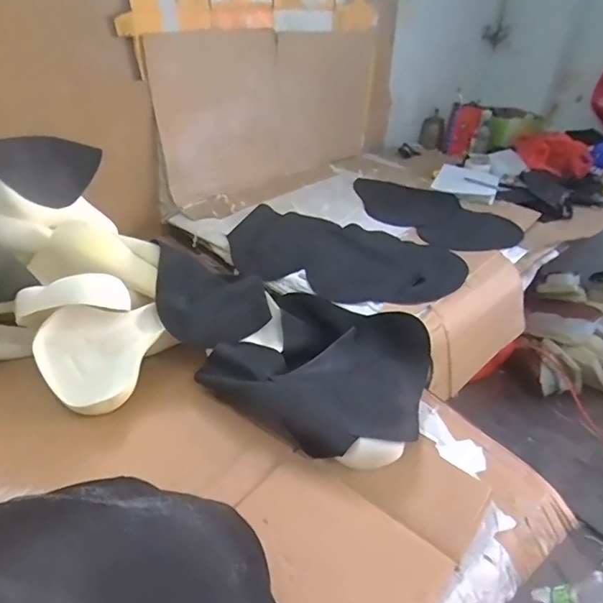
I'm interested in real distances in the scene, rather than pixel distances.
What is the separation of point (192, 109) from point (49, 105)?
373 mm

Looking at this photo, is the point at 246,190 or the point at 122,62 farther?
the point at 246,190

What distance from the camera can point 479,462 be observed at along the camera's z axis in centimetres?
84.1

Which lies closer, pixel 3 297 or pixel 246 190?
pixel 3 297

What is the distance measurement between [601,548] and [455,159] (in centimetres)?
140.4

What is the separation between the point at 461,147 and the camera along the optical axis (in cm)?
195.1

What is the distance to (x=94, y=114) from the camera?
1.182 meters

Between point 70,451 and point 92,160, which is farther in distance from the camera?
point 92,160

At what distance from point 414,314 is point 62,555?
71.9cm

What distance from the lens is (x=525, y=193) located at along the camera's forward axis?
156.2cm

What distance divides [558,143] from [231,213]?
120.7 centimetres

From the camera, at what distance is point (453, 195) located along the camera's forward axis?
1.506 m

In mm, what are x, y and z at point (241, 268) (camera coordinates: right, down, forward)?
(-143, -78, 1176)

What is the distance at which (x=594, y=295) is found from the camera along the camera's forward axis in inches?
82.97

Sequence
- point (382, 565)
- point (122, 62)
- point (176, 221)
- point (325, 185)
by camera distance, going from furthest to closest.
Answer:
1. point (325, 185)
2. point (176, 221)
3. point (122, 62)
4. point (382, 565)

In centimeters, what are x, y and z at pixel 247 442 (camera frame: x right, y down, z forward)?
(-8.9, 23.2, 81.3)

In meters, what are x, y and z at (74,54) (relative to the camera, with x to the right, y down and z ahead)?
(-0.511, -0.556, 1.123)

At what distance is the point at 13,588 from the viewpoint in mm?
492

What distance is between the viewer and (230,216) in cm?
133.7

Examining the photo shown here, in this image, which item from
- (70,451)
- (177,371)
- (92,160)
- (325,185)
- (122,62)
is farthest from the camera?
(325,185)

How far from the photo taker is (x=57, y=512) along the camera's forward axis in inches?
22.08

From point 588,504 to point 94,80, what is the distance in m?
1.841

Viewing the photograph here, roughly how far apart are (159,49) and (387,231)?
0.745 meters
